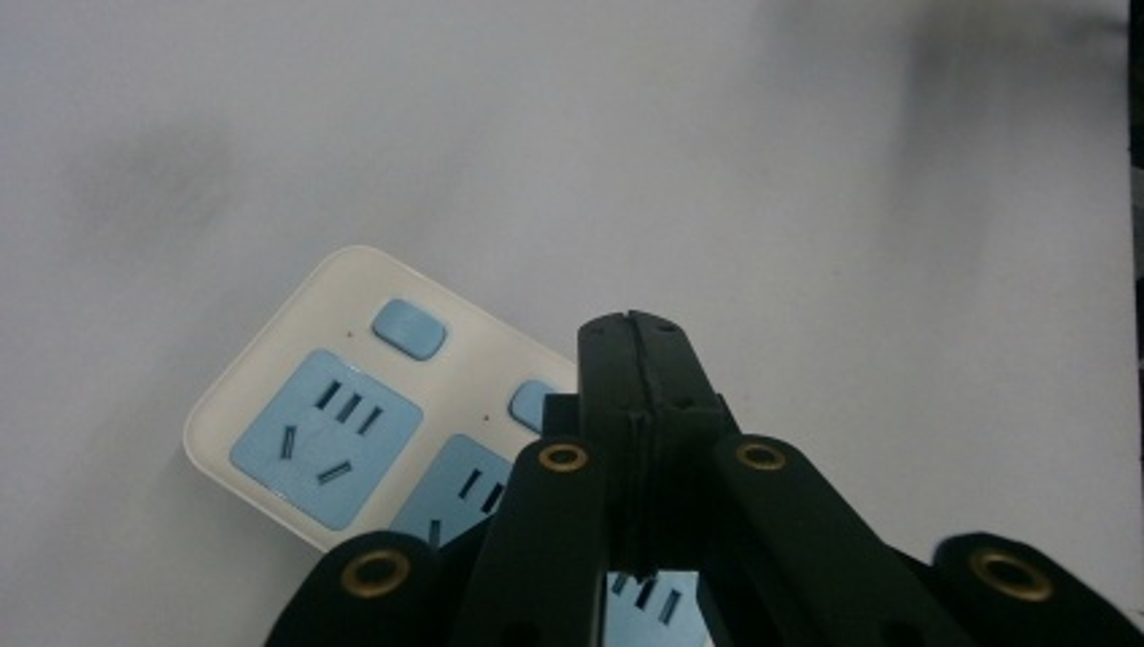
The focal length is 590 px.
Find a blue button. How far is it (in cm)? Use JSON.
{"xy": [406, 327], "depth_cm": 15.7}
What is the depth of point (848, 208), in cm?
22.6
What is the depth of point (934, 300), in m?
0.214
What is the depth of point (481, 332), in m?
0.160
